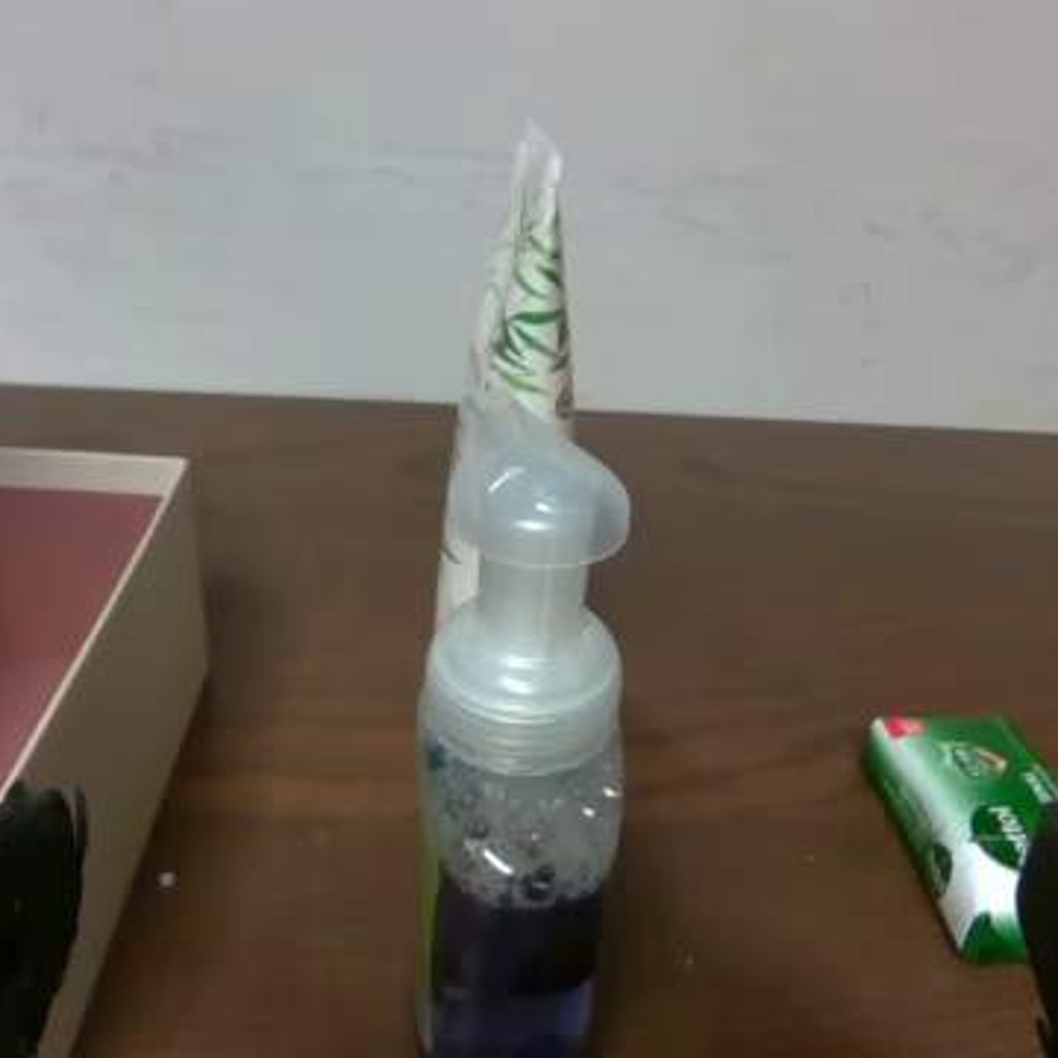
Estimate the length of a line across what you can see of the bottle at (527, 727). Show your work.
True size ≈ 4.0 cm
Endpoints: (421, 724), (615, 730)
Size in pixels = √((615 - 421)² + (730 - 724)²) = 194 px
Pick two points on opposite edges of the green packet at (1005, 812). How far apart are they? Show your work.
True size ≈ 5.4 cm
Endpoints: (914, 857), (1057, 787)
Size in pixels = √((1057 - 914)² + (857 - 787)²) = 159 px
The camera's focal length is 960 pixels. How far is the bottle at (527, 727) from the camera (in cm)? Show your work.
Depth = focal length × true size / size in pixels = 960 × 4.0 / 194 = 19.8 cm
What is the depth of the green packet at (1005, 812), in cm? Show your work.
Depth = focal length × true size / size in pixels = 960 × 5.4 / 159 = 32.6 cm
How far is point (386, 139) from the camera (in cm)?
52.7
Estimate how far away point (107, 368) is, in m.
0.58
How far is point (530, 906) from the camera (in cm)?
19.2
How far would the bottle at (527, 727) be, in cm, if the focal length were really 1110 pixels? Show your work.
Depth = focal length × true size / size in pixels = 1110 × 4.0 / 194 = 22.9 cm
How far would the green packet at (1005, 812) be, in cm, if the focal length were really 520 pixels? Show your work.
Depth = focal length × true size / size in pixels = 520 × 5.4 / 159 = 17.7 cm
